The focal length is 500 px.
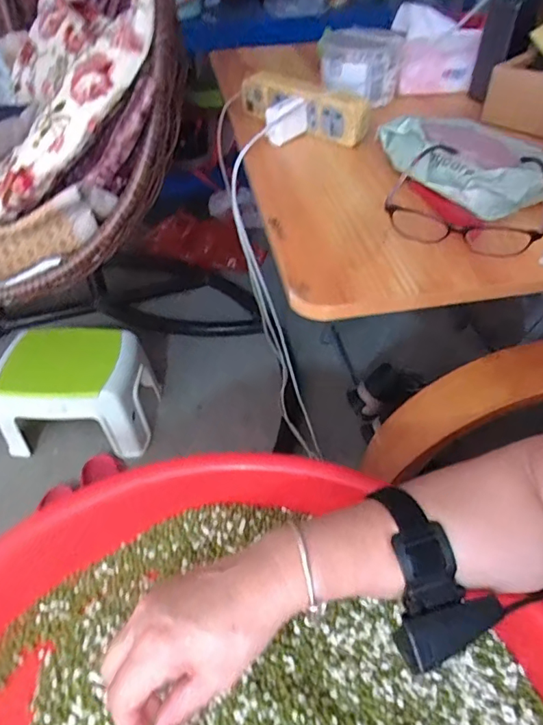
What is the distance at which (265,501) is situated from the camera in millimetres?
471

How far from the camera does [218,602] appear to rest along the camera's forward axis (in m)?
0.298

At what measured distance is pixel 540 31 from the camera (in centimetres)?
66.2

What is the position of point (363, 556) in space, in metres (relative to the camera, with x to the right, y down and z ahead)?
(0.060, 0.126, 0.325)

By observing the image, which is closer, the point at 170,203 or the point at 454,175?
the point at 454,175

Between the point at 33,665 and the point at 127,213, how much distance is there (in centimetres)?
49.9

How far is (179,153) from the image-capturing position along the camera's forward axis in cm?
174.2

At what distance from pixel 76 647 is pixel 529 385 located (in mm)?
482

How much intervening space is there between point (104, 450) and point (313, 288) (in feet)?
2.727

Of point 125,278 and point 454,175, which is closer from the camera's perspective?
point 454,175

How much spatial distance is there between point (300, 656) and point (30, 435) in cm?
91.1

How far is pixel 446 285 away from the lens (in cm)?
45.1

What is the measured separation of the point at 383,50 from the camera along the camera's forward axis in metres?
0.742

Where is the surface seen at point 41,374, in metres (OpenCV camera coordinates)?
(-0.473, 0.025, 1.029)

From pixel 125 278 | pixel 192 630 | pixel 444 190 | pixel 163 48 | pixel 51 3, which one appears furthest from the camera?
pixel 125 278

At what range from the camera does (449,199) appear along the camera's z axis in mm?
526

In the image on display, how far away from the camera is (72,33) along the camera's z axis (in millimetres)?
849

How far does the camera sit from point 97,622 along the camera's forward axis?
0.412 meters

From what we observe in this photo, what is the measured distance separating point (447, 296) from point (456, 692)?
12.18 inches

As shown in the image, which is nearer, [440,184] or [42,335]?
[440,184]

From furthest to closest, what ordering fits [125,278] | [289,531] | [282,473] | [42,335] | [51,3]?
[125,278] → [42,335] → [51,3] → [282,473] → [289,531]

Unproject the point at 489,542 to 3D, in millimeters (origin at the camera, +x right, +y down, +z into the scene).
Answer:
(145, 120, 334)

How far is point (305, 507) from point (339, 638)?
113mm
